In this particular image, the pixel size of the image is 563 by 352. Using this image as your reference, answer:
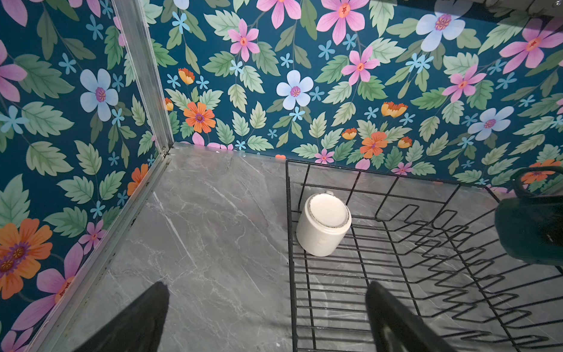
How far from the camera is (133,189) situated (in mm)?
471

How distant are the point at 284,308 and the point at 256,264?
0.275 feet

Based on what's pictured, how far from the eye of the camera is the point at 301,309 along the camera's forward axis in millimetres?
335

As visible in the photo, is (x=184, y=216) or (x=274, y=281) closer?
(x=274, y=281)

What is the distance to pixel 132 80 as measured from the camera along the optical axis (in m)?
0.44

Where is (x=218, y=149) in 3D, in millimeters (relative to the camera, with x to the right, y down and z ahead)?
(-188, -73, 579)

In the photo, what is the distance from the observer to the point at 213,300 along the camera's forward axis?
1.047ft

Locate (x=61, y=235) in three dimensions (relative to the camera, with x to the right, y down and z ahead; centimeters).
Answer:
(-36.6, 9.3, 30.9)

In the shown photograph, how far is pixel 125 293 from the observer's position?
0.994 ft

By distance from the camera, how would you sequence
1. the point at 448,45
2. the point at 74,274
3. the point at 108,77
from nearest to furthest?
the point at 74,274
the point at 108,77
the point at 448,45

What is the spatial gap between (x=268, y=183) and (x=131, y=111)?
356mm

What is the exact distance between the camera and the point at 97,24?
0.34 meters

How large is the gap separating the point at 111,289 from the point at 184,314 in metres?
0.12

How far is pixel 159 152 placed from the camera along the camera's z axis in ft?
1.78

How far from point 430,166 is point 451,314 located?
0.39m

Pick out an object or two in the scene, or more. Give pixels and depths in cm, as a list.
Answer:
- white mug [324, 225]: 33.9 cm

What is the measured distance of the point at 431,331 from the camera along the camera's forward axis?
0.07m

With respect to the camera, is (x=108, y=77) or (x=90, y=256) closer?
(x=90, y=256)
